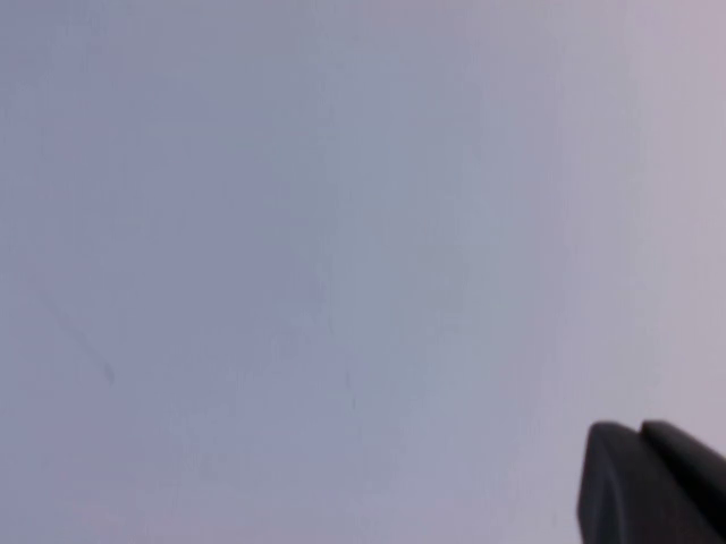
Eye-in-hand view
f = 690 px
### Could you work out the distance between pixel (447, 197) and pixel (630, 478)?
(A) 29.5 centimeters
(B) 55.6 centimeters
(A) 29.5 centimeters

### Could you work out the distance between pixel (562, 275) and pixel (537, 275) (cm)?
1.4 centimeters

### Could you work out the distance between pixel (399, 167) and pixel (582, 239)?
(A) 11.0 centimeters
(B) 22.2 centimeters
(A) 11.0 centimeters

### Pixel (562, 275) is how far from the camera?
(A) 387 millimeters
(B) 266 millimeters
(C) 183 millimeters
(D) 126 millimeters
(A) 387 millimeters

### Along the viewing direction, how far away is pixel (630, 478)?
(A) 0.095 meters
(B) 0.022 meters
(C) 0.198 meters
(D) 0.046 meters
(A) 0.095 meters

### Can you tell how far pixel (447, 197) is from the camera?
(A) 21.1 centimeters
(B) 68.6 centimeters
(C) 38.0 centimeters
(C) 38.0 centimeters

